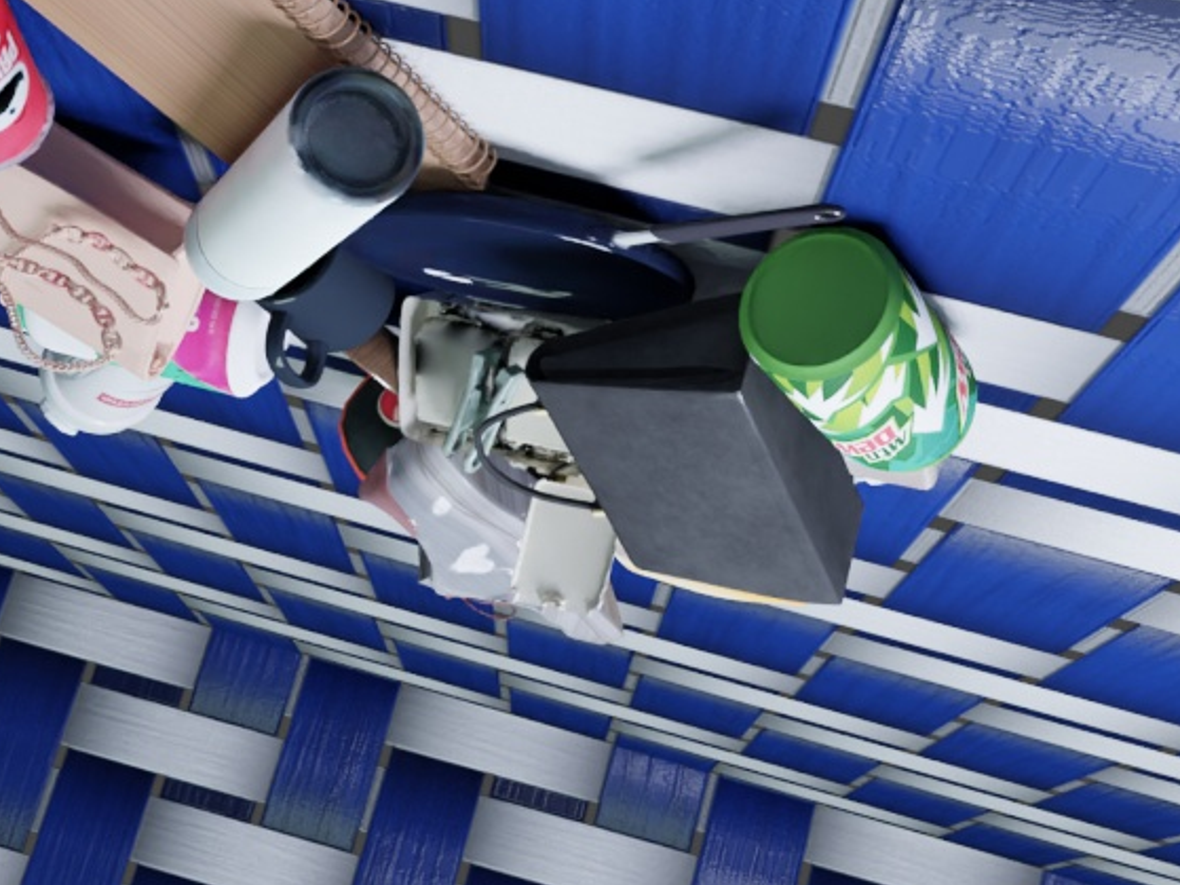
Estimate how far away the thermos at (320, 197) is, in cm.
96.7
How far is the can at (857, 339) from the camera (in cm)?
98.1
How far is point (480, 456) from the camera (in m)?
1.166
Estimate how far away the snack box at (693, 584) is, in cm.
139.6
